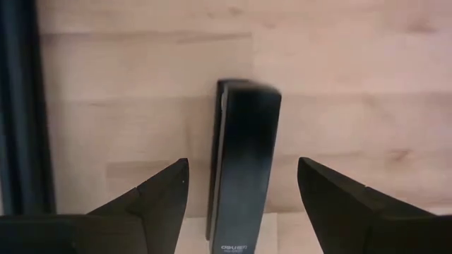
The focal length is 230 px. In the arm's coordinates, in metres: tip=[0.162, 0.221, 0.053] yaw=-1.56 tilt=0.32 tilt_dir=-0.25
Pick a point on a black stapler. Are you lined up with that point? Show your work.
Black stapler: pixel (243, 169)
Spot straight below the gripper: (242, 162)
Gap right in the image ≈ 0.001 m
Gap up in the image ≈ -0.005 m
Image right, in the arm's axes = (cos(yaw), sin(yaw)) = (cos(-1.56), sin(-1.56)) = (0.011, -1.000)
Image up, in the arm's axes = (-sin(yaw), cos(yaw)) = (1.000, 0.011)
Move = gap right × image right + gap up × image up = 0.001 × (0.011, -1.000) + (-0.005) × (1.000, 0.011) = (-0.005, -0.001) m
New position = tip + move = (0.162, 0.221) + (-0.005, -0.001) = (0.157, 0.220) m
Length of the move = √((-0.005)² + (-0.001)²) = 0.005 m
Lined up (within 0.02 m)? 0.005 < 0.02, so yes
